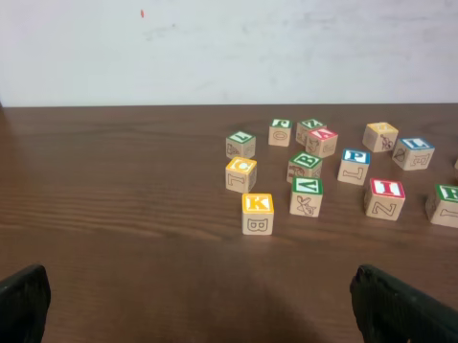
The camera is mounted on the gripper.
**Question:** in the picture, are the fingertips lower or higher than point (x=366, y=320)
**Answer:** Higher

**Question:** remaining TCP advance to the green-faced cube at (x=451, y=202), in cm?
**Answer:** 18.2 centimeters

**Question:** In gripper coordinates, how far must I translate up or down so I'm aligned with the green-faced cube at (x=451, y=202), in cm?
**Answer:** Down by 8.3 centimeters

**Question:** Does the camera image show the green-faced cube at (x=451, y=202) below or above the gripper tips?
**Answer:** Above

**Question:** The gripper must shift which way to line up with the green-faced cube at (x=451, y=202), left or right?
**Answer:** Right

